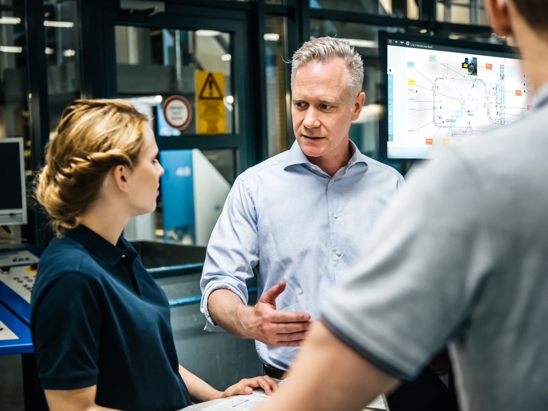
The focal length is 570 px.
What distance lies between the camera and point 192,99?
369cm

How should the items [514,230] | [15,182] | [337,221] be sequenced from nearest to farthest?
[514,230] < [337,221] < [15,182]

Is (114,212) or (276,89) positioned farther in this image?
(276,89)

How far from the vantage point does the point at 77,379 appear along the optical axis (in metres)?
1.19

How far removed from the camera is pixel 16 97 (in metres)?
3.41

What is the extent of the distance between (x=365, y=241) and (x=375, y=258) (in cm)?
148

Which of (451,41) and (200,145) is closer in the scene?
(451,41)

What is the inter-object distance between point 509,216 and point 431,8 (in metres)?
4.51

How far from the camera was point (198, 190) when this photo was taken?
3779 millimetres

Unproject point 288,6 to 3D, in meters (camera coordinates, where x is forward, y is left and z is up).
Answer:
(3.90, -0.10, 1.36)

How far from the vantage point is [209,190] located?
382 centimetres

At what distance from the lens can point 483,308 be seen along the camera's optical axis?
1.45 ft

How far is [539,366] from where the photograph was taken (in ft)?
1.44

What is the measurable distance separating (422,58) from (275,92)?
61.0 inches

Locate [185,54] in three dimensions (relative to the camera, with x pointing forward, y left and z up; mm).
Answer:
(3665, 562, 959)

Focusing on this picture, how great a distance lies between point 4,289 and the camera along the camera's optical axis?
9.06ft

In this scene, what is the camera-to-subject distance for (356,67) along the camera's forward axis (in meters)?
2.00

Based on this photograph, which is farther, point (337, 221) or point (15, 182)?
point (15, 182)

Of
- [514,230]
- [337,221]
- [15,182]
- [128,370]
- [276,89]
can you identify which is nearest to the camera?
[514,230]

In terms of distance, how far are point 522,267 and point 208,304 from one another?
1367 mm

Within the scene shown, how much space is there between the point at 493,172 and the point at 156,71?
339 centimetres

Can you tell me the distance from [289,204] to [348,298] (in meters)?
1.46

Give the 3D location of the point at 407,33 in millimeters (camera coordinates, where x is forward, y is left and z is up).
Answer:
(2461, -574, 742)
